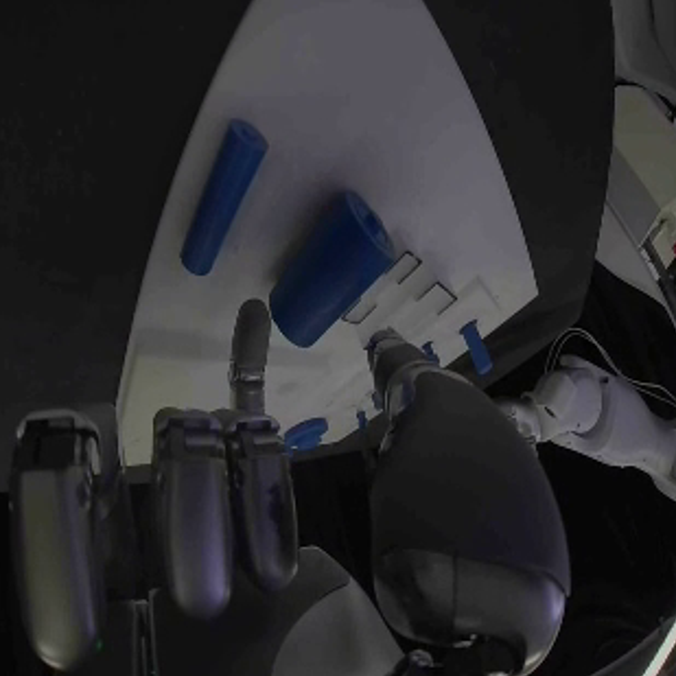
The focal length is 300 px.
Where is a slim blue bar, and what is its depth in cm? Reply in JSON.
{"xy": [241, 149], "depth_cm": 8.0}
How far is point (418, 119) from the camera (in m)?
0.10
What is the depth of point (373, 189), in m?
0.12
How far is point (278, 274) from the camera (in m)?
0.14
